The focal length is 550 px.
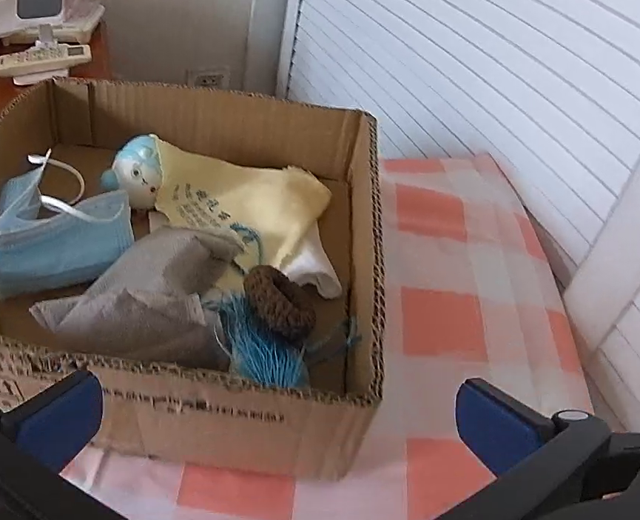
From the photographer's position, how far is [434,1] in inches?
21.40

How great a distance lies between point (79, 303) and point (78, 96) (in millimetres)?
208

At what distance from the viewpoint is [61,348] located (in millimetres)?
234

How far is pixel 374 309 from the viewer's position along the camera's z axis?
24.2 centimetres

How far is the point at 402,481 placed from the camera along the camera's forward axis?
259mm

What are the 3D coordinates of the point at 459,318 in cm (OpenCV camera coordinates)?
(8.9, 3.8, 34.6)

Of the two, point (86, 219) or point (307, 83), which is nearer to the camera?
point (86, 219)

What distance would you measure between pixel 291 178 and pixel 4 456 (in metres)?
0.31

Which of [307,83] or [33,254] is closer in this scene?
[33,254]

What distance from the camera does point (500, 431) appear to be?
120 mm

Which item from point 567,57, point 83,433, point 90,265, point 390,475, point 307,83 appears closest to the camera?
point 83,433

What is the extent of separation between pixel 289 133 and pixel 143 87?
0.368ft

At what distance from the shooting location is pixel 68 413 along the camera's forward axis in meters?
0.12

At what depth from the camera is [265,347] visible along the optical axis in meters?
0.24

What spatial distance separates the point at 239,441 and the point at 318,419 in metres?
0.04

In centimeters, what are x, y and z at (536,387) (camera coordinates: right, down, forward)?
(13.3, 7.8, 31.4)

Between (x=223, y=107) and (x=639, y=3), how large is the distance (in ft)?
1.04

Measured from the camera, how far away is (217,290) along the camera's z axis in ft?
0.96

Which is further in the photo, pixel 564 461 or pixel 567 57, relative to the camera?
pixel 567 57

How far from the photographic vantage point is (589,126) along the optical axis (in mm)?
391

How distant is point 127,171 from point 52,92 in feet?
0.38

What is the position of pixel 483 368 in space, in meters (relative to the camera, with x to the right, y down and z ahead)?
(0.099, 0.065, 0.319)

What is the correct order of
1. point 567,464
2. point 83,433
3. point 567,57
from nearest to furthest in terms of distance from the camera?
point 567,464
point 83,433
point 567,57
